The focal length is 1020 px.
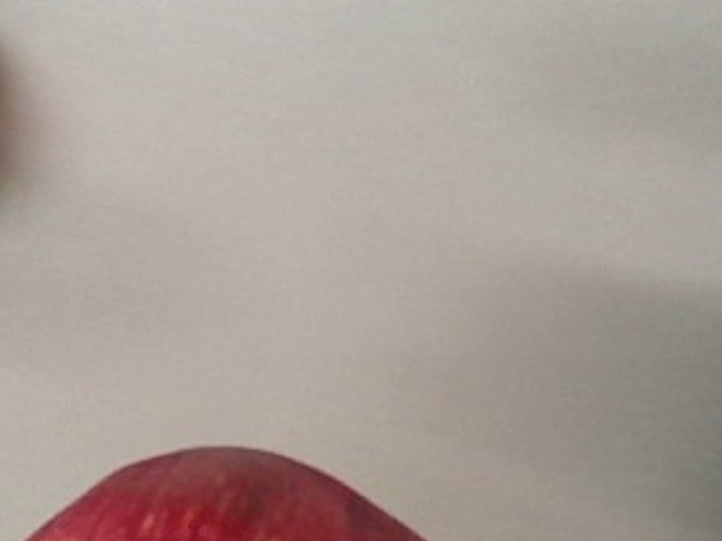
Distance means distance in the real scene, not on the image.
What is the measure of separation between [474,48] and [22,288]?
176mm

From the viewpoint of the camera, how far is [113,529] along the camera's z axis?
11.2 cm

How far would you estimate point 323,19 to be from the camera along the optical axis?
0.315 m

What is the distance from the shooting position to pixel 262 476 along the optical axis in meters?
0.121

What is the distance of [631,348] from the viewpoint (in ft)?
1.084

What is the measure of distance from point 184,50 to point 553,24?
113 mm

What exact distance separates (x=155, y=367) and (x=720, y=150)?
0.647 ft

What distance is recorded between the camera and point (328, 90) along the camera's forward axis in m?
0.321

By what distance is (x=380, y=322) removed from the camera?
33.9cm

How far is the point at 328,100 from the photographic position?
0.321 m

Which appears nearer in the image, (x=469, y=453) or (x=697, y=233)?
(x=697, y=233)

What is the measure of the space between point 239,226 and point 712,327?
0.154 m

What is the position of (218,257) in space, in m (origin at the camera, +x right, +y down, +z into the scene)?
(-0.048, -0.004, 0.341)

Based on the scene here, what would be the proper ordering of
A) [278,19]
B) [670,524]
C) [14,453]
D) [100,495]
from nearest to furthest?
1. [100,495]
2. [278,19]
3. [670,524]
4. [14,453]

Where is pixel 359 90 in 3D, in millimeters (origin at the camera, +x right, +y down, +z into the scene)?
(-1, -55, 319)

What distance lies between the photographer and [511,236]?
0.326 m

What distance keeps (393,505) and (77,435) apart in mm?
120

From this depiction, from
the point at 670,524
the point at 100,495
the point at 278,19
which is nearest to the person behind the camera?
the point at 100,495

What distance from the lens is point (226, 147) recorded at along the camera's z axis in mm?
330

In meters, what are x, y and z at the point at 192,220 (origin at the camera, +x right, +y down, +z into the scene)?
(-0.057, -0.016, 0.339)

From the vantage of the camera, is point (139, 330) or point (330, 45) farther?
point (139, 330)

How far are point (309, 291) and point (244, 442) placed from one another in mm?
63

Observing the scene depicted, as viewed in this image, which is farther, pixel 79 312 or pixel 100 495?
pixel 79 312
